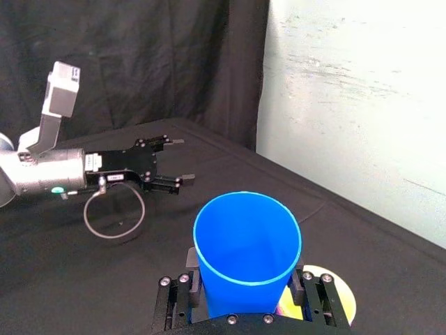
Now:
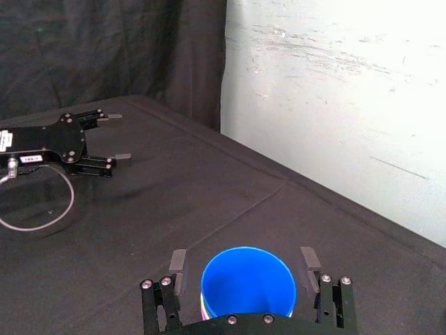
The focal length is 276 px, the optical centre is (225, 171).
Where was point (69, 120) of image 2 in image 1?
[142, 144]
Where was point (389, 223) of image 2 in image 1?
[427, 244]
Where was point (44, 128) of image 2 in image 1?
[124, 151]
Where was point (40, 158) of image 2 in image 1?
[121, 177]
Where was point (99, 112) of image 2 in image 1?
[165, 137]
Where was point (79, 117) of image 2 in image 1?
[149, 142]
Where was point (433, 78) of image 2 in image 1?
out of view
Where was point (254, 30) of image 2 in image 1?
[288, 59]
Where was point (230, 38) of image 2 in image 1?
[266, 66]
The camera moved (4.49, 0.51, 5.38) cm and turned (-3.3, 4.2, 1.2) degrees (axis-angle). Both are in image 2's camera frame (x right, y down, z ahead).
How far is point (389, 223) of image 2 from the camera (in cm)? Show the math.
In image 1: (427, 244)
Lens distortion: small
With the camera's turn undone = (427, 244) rotated by (3.3, -4.2, -1.2) degrees = (396, 220)
Shift in x = 396 - 389 = 7 px, too small to triangulate
Depth ≈ 38.6 cm
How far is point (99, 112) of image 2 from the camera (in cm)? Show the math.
In image 1: (165, 137)
Lens distortion: small
With the camera's turn undone = (165, 137) rotated by (3.3, -4.2, -1.2) degrees = (142, 121)
Shift in x = 142 - 99 = 43 px
Pixels from centre = 142 - 225 = -83 px
Depth = (focal length × move right - pixels from centre × move ahead) / shift = (276 × 4.49 - (-83) × 5.38) / 43 = (1239.24 - (-446.54)) / 43 = 1685.78 / 43 = 39.2 cm
